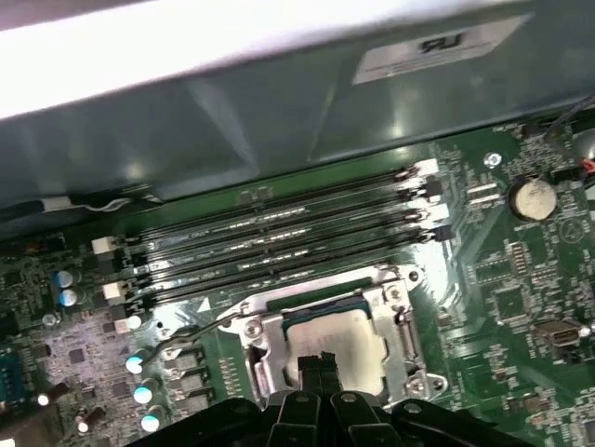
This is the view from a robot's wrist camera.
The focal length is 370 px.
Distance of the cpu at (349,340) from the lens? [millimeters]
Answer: 174 millimeters.
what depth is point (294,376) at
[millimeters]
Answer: 172 millimeters.
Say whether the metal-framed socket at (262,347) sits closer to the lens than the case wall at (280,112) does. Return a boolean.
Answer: False
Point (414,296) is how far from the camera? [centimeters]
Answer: 18.2 centimeters.
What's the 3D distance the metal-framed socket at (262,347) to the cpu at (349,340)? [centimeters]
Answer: 4.1 centimeters.
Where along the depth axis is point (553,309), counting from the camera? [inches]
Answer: 7.3 inches.
